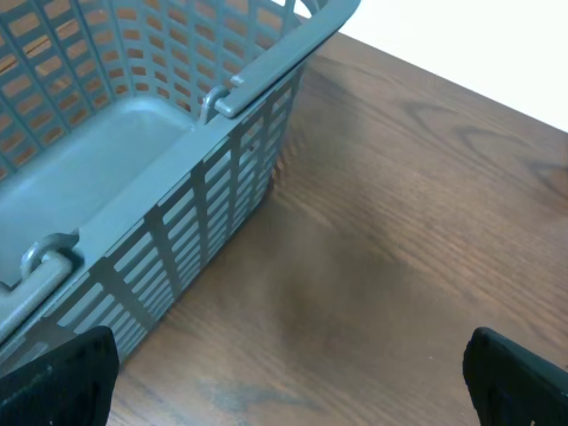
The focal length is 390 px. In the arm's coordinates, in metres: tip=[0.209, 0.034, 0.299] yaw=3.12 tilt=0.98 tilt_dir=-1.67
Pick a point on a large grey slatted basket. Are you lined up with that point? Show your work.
Large grey slatted basket: pixel (115, 205)
Spot straight below the gripper: (245, 408)
Gap right in the image ~ -0.066 m
Gap up in the image ~ 0.064 m
Image right, in the arm's axes = (cos(yaw), sin(yaw)) = (cos(3.12), sin(3.12)) = (-1.000, 0.022)
Image up, in the arm's axes = (-sin(yaw), cos(yaw)) = (-0.022, -1.000)
Move = gap right * image right + gap up * image up = -0.066 * (-1.000, 0.022) + 0.064 * (-0.022, -1.000) = (0.065, -0.065) m
Target = tip + move = (0.209, 0.034) + (0.065, -0.065) = (0.274, -0.031) m
Length of the move = sqrt(0.065**2 + (-0.065)**2) = 0.092 m
Lined up (within 0.02 m)? 0.092 >= 0.02, so no
